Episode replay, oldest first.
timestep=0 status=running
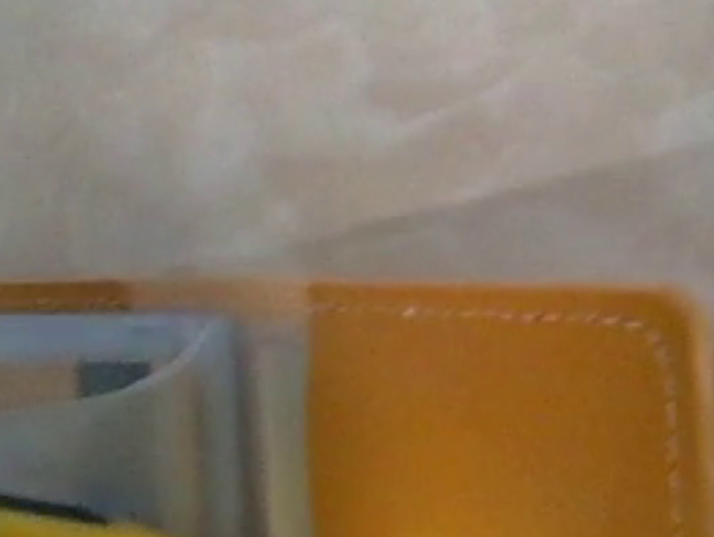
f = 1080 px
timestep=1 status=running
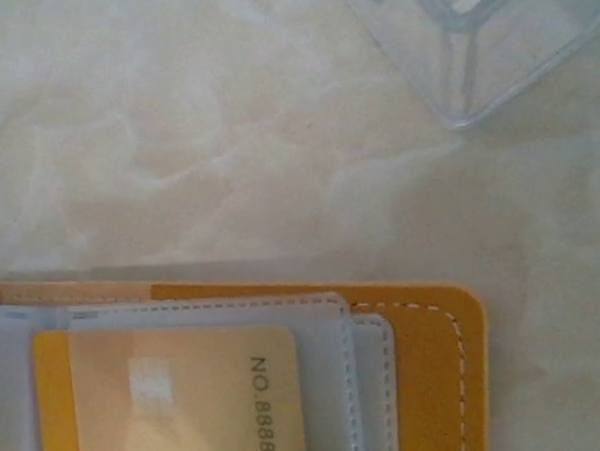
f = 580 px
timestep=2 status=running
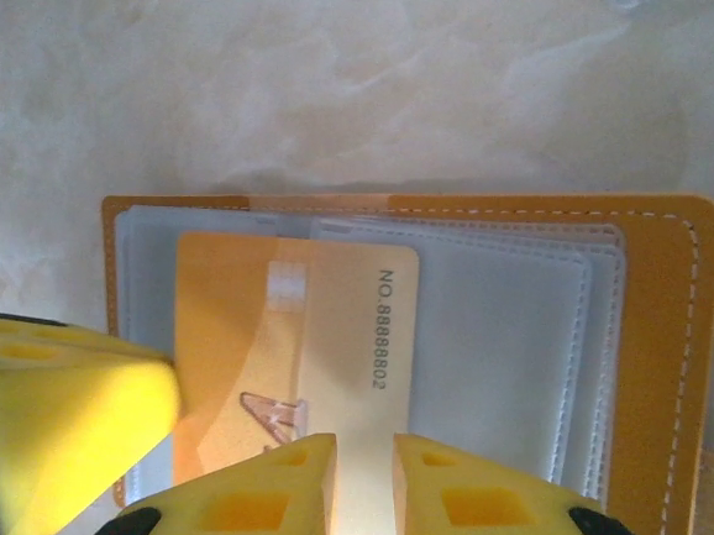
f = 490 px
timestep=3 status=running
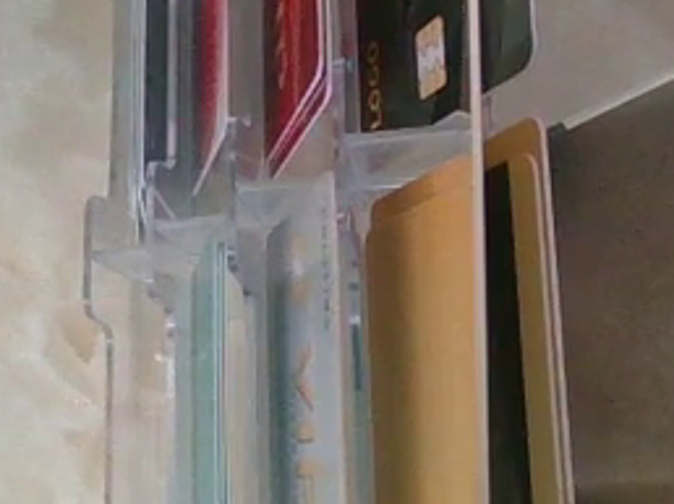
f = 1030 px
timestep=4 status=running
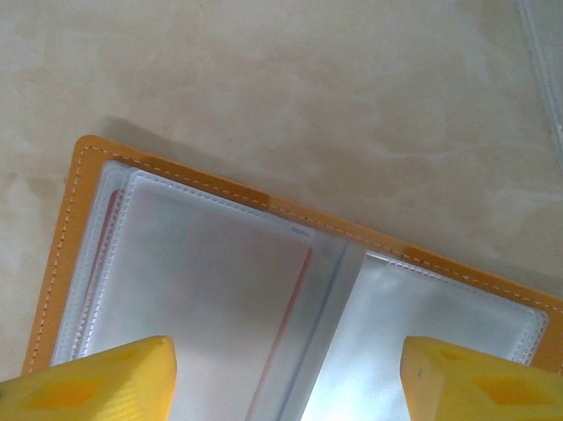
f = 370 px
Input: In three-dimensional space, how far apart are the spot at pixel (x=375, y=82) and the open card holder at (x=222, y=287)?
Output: Roughly 0.075 m in a straight line.
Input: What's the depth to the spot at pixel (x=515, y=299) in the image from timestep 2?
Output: It's 0.087 m away.
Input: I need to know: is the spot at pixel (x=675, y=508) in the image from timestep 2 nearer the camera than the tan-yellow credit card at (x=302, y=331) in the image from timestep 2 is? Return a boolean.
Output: True
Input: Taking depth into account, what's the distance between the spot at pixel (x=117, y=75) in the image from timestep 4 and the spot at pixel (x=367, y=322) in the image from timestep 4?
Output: Straight line: 0.105 m.
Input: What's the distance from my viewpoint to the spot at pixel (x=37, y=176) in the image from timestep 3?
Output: About 0.269 m.
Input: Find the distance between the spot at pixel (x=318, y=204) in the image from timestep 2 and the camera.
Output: Looks like 0.113 m.
